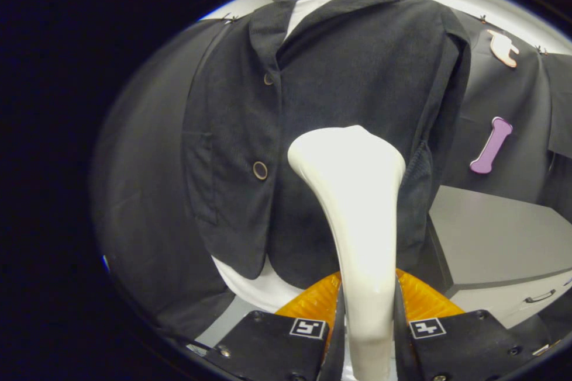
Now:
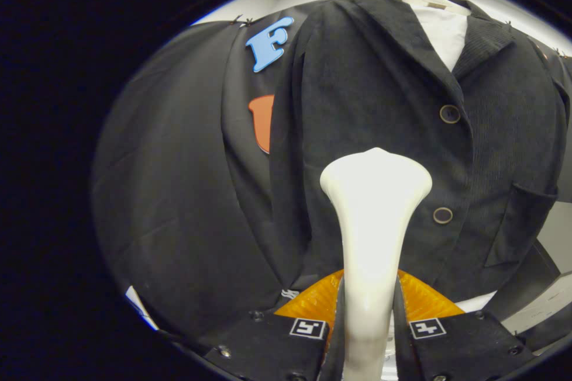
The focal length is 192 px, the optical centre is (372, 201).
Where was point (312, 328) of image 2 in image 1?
on the gripper
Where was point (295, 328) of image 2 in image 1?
on the gripper
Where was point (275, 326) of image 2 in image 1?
on the gripper
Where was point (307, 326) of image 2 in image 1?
on the gripper
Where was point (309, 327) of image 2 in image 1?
on the gripper
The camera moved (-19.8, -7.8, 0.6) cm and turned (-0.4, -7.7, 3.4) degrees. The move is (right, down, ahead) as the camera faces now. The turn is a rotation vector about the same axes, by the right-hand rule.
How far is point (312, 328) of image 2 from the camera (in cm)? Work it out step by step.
Match in image 1: it moves with the camera, so can't triangulate
Depth by eye ≈ 6.3 cm
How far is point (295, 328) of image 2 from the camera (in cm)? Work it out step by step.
Match in image 1: it moves with the camera, so can't triangulate
Depth by eye ≈ 6.1 cm
